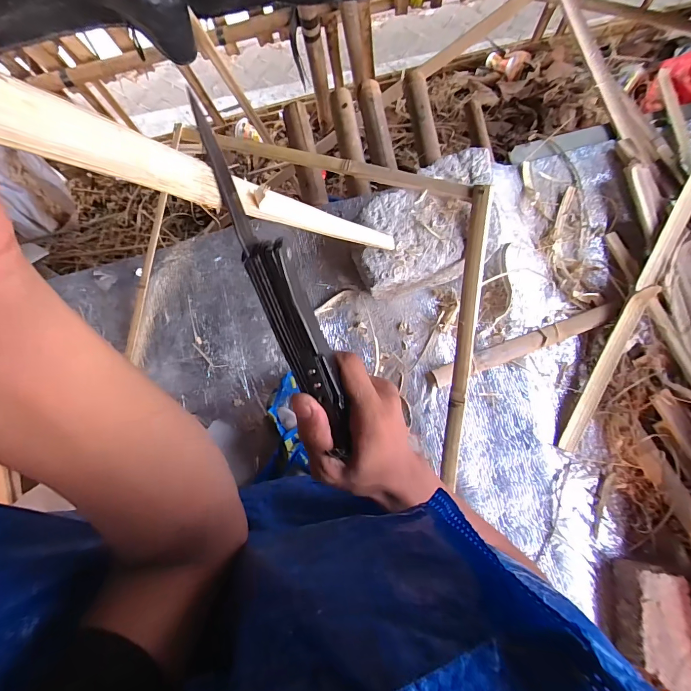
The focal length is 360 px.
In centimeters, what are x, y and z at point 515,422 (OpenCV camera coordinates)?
(24.4, 11.1, 51.8)

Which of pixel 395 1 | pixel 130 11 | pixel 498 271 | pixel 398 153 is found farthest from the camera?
pixel 398 153

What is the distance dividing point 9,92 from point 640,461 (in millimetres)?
704

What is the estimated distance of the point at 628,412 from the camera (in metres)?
0.51

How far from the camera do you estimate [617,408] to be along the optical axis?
52.0 cm

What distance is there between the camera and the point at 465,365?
47.3cm

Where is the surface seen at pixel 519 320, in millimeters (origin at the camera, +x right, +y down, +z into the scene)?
(265, -39, 548)

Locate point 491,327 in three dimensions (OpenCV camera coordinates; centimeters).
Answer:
(22.2, -2.7, 54.6)

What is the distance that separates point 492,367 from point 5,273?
0.54 metres

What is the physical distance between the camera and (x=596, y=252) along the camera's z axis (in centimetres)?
58.0

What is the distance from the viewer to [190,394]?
55.6cm

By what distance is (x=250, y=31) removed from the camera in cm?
85.6

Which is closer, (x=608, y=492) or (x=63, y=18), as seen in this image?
(x=608, y=492)

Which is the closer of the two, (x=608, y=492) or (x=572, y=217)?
(x=608, y=492)

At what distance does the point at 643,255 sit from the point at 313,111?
1003 millimetres

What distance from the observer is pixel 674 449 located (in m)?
0.51

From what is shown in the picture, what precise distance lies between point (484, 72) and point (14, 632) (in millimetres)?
1522

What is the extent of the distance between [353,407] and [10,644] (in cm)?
25.8

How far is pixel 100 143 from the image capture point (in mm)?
128

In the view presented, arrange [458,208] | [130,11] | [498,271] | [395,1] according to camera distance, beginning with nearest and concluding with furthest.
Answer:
1. [458,208]
2. [498,271]
3. [130,11]
4. [395,1]

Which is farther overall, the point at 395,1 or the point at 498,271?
the point at 395,1

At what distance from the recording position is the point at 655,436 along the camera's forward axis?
1.668ft

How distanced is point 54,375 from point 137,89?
8.668 ft
